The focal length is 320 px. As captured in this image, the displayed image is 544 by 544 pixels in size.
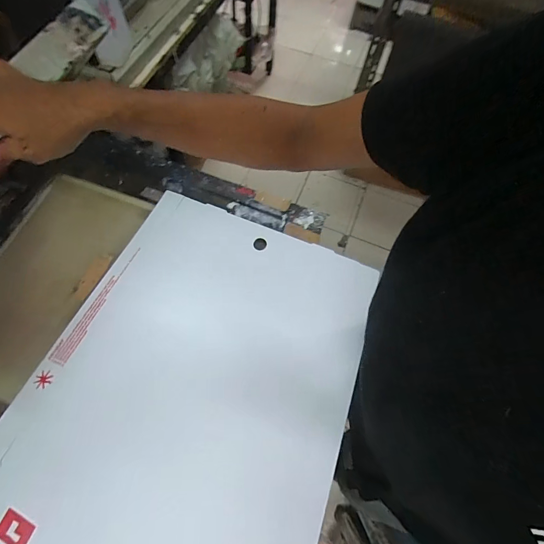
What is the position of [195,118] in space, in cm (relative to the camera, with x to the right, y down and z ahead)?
(-7.9, -16.1, 32.0)

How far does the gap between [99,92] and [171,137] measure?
0.076 m

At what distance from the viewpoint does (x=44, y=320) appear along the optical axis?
603 millimetres

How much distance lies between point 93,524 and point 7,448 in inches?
6.40

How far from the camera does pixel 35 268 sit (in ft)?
2.070

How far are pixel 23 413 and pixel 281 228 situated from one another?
522mm

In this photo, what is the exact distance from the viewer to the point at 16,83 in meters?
0.276

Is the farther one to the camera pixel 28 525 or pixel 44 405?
pixel 44 405

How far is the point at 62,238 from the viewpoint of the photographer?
653 mm

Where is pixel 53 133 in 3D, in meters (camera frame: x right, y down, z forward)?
(-0.198, -0.127, 0.272)

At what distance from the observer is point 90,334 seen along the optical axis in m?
0.525

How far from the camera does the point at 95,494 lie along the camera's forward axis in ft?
1.432

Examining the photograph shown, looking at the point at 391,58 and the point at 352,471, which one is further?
the point at 391,58

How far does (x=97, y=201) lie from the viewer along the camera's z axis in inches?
26.44

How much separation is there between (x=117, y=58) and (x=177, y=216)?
20.54 inches

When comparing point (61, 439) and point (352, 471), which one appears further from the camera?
point (352, 471)

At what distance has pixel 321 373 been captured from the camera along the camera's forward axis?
56.2 cm

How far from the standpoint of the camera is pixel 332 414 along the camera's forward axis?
1.706ft

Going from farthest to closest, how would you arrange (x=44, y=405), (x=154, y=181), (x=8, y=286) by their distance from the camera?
(x=154, y=181) → (x=8, y=286) → (x=44, y=405)

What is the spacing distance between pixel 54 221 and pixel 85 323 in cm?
27.4

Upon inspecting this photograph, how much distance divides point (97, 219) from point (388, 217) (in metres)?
0.918

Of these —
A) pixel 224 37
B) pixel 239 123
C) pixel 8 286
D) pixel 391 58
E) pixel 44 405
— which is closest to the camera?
pixel 239 123

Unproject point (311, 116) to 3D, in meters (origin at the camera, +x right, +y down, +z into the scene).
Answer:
(0.045, -0.178, 0.358)
